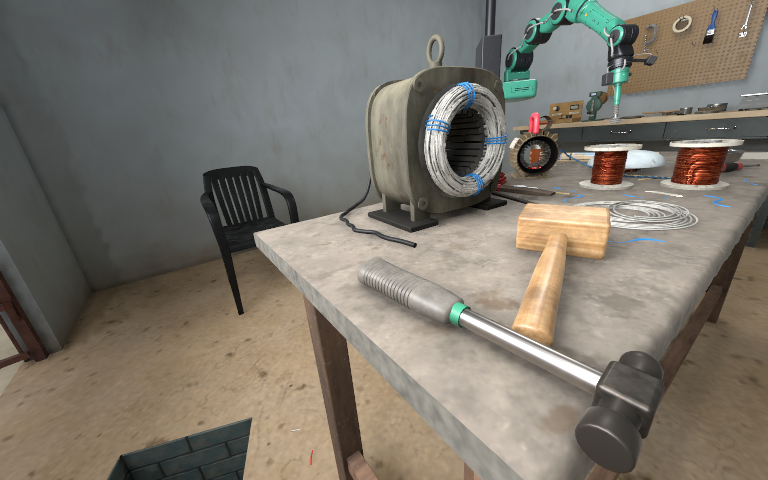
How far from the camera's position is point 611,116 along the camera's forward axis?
295.2 centimetres

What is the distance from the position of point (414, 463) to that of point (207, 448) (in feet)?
2.517

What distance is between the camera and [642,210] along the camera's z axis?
23.34 inches

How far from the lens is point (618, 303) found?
31.5 cm

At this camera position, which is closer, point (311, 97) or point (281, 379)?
point (281, 379)

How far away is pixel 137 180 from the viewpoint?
217.8cm

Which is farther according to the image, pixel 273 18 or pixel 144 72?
pixel 273 18

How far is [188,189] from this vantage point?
2374mm

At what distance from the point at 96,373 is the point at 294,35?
2746 millimetres

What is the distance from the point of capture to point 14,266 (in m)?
1.386

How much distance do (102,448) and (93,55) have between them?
7.571 feet

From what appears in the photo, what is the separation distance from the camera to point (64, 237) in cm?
201.8

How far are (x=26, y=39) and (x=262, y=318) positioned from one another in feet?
7.120

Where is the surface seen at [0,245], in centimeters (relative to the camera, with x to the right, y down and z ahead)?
(-176.2, 2.5, 134.5)

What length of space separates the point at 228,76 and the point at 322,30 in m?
0.972

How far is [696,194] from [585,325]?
0.690m

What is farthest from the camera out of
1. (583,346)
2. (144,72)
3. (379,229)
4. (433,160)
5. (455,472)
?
(144,72)

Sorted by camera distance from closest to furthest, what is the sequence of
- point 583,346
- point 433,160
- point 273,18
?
point 583,346 → point 433,160 → point 273,18

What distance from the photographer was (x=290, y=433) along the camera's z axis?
39.96 inches

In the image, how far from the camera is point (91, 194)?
205.3cm

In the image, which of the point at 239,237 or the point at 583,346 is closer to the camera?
the point at 583,346

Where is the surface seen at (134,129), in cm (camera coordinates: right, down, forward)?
(-179.2, -79.4, 210.2)

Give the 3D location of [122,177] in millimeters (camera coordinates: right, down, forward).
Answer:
(-1899, -454, 2126)
